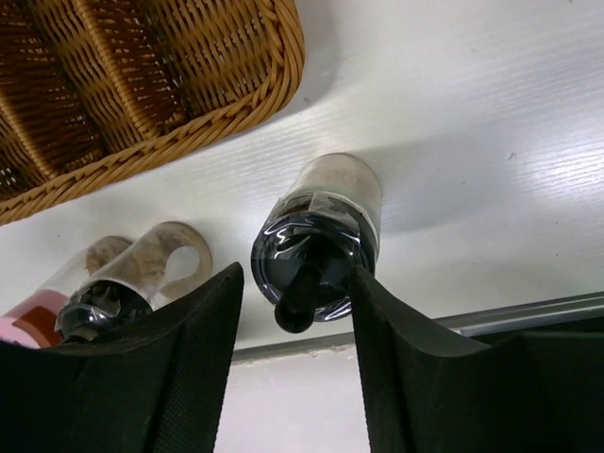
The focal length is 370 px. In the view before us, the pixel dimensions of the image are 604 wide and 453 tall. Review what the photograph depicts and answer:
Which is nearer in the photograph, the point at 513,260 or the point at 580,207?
the point at 580,207

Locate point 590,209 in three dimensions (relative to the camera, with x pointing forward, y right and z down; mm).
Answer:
(246, 188, -9)

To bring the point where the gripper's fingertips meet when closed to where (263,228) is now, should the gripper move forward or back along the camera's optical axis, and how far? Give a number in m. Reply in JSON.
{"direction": "forward", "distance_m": 0.031}

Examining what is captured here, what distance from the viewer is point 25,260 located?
36.3 cm

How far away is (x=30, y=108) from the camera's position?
241 millimetres

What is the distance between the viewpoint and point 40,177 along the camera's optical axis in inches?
12.06

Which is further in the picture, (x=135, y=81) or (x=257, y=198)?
(x=257, y=198)

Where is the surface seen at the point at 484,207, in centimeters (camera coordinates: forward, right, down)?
(25.9, 12.2, -1.2)

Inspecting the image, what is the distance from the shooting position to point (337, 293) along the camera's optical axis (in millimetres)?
177

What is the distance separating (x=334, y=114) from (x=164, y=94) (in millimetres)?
112

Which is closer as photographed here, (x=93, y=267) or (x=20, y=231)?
(x=93, y=267)

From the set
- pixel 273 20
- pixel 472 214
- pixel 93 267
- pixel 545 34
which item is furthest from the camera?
pixel 93 267

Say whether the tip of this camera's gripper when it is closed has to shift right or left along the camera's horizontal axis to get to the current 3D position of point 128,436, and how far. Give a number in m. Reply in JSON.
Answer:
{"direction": "left", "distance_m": 0.026}

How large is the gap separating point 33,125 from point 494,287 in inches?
13.56

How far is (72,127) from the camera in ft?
0.875

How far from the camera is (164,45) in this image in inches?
9.65

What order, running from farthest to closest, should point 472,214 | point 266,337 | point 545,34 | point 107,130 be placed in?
point 266,337, point 107,130, point 472,214, point 545,34

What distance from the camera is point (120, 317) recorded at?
222 millimetres

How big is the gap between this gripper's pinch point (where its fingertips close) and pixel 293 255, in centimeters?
2.5

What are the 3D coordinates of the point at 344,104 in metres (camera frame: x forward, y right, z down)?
(0.248, 0.023, -0.080)

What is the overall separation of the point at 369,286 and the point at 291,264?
0.065 meters

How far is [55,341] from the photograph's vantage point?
24.8 cm

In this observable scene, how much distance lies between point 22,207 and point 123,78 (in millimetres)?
132

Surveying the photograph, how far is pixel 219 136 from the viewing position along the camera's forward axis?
20.9cm

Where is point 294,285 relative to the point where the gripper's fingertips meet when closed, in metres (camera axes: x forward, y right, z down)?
(0.008, -0.001, 0.007)

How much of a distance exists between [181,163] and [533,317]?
29.9 cm

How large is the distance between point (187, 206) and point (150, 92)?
4.03 inches
